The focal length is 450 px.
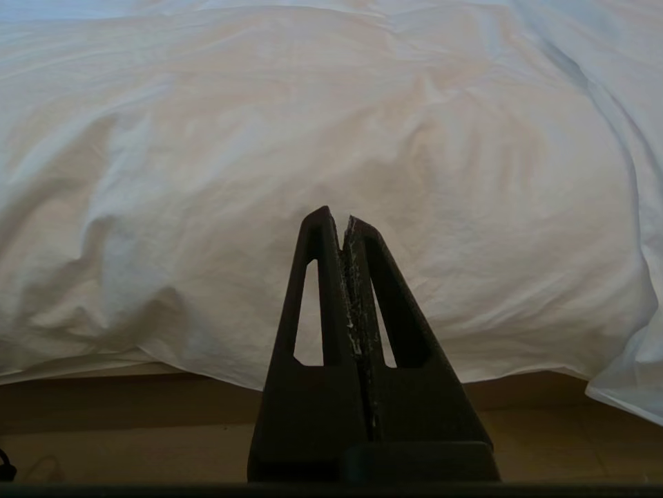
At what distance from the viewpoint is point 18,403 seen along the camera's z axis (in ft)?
2.564

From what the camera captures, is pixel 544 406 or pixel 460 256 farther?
pixel 544 406

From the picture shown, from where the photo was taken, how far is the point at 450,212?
398mm

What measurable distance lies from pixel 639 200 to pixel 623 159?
0.040 metres

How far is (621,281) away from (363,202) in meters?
0.236

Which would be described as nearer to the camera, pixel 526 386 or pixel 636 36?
pixel 636 36

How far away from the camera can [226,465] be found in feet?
2.503

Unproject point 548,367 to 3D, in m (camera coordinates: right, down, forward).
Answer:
(0.221, 0.121, 0.466)

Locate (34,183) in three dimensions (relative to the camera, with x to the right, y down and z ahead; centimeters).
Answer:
(-24.7, -5.5, 36.2)

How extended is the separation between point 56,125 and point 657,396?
1.959 feet

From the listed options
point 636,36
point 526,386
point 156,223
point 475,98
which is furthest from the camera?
point 526,386

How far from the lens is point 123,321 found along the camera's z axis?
396 millimetres

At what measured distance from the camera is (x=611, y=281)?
1.313 feet

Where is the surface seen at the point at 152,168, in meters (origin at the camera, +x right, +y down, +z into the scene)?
(-0.148, -0.067, 0.366)

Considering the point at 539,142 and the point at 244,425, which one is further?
the point at 244,425

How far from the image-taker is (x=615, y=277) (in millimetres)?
400

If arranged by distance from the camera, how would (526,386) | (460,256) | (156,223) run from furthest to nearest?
(526,386) → (460,256) → (156,223)

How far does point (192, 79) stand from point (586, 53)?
41.1 cm

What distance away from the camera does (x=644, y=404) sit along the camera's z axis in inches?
17.40

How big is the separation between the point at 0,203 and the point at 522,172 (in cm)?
44.6

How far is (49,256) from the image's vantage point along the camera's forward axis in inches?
14.71

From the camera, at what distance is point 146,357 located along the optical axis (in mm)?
487

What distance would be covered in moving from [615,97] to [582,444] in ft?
1.994
